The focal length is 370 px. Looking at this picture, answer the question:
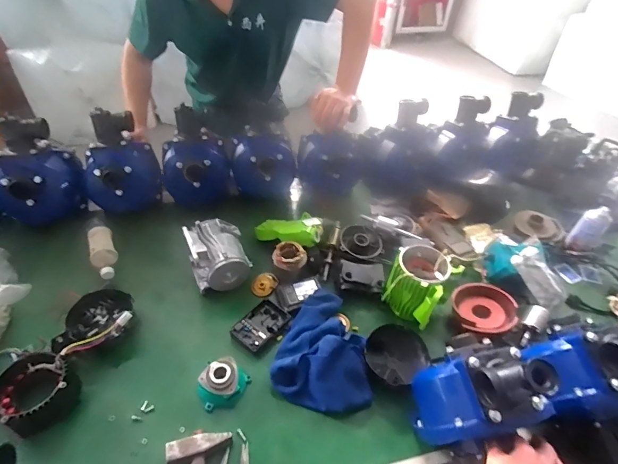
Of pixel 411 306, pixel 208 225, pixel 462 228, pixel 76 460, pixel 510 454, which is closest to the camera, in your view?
pixel 510 454

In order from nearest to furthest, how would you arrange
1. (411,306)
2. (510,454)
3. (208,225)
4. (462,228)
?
(510,454) < (411,306) < (208,225) < (462,228)

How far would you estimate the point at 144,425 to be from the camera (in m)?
0.758

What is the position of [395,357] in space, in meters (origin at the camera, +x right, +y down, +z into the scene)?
(0.200, 0.289, 0.864)

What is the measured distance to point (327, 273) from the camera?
3.364ft

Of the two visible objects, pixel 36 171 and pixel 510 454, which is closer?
pixel 510 454

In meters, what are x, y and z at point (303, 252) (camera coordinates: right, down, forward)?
(-0.015, 0.054, 0.993)

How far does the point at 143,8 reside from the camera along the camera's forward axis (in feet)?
3.668

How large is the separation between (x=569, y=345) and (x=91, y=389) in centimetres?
96.4

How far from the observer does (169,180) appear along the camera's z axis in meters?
1.149

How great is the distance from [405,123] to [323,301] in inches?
24.75

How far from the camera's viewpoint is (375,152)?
1.222 m

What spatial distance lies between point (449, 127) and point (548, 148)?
1.288 ft

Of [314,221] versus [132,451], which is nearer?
[132,451]

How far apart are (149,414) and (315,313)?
1.344 feet

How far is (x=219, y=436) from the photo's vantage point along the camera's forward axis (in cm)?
71.0

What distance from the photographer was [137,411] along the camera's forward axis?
0.772 m

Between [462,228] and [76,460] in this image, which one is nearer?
[76,460]

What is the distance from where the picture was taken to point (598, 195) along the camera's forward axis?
1.231 meters

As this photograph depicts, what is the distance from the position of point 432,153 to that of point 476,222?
0.867ft

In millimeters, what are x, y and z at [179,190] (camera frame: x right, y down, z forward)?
(-410, -132, 1188)

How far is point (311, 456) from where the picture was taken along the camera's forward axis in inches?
29.28

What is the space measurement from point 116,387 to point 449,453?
0.699 m
